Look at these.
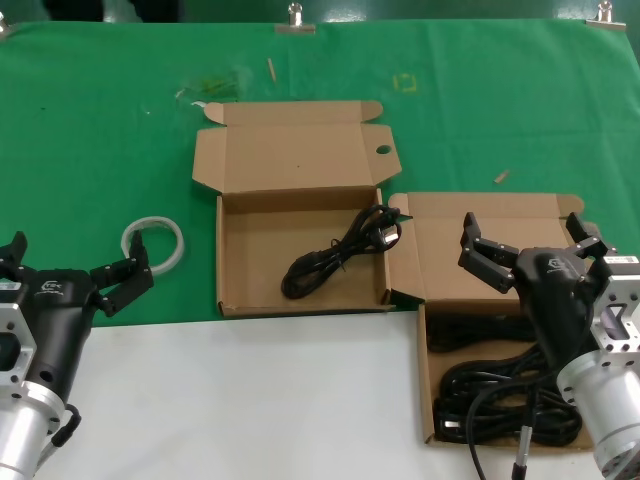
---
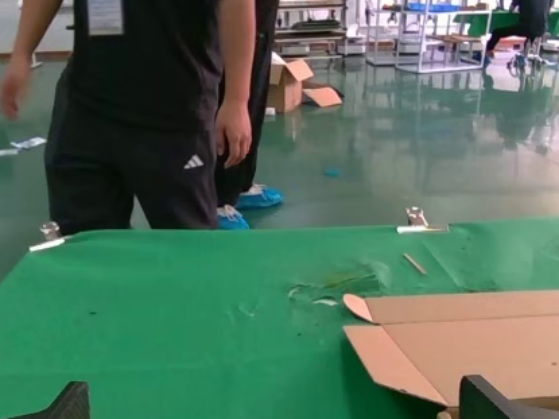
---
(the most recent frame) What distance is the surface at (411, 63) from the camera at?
5.353 meters.
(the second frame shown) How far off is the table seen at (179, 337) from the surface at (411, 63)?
5.278 meters.
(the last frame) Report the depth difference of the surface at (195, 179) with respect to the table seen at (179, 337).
0.500 meters.
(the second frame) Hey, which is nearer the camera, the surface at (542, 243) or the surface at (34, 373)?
The surface at (34, 373).
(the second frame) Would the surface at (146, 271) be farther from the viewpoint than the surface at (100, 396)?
Yes.
